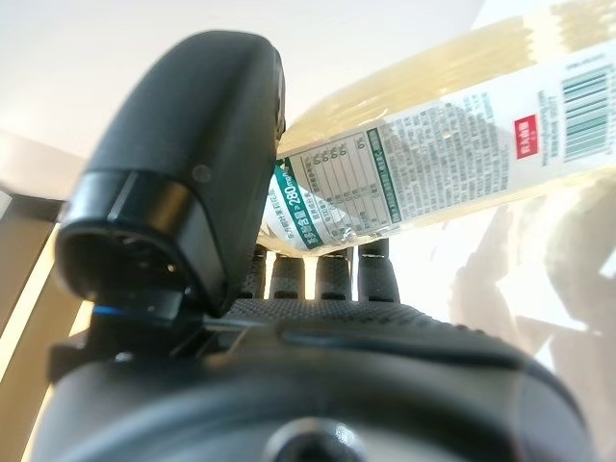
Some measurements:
Query: Estimate the distance between the camera and point <365, 61>. Tell me briefly.
Result: About 0.287 metres from the camera.
Query: is the camera less than 0.06 metres away from the bottle at <433, 173>
Yes or no?
Result: No.
Query: Give the pixel coordinates of the can.
Result: No can in view, so I can't say.
